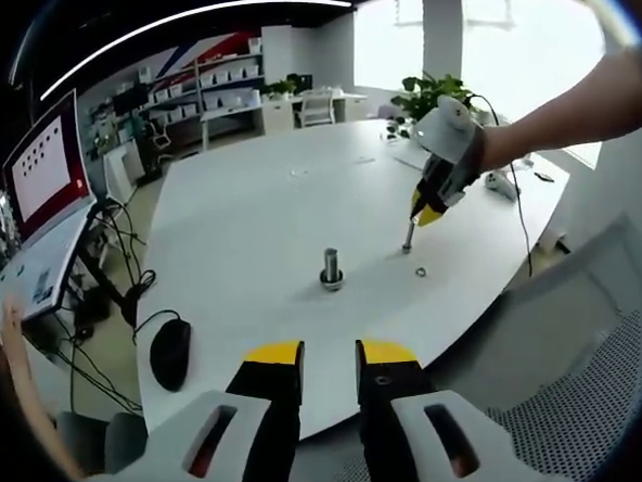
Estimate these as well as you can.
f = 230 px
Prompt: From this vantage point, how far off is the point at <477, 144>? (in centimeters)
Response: About 22.5 centimeters.

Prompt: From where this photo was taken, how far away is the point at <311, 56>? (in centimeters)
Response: About 443.3 centimeters.

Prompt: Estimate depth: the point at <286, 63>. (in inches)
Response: About 169.7 inches.

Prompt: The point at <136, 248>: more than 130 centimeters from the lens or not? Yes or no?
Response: Yes.

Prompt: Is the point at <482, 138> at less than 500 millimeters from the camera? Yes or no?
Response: Yes.

